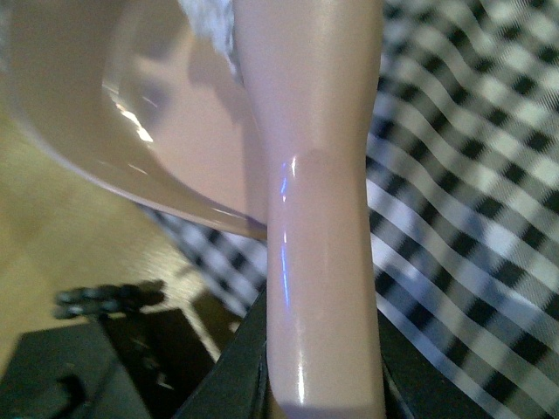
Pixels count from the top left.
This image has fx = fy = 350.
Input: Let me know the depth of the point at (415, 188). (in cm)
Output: Maybe 15.7 cm.
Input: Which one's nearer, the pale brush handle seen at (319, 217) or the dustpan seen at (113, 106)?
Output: The pale brush handle is closer to the camera.
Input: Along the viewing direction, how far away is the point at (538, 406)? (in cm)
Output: Close to 13.1 cm.
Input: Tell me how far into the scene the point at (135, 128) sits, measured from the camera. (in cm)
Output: It's roughly 18.6 cm from the lens.
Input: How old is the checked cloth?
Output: I can't tell the cloth's age from this photo.
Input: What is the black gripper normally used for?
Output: It is used for grasping and holding objects.
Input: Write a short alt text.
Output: A close-up of a glossy pale pinkish-beige handle in front of a matching curved piece, with a black-and-white checked cloth behind.
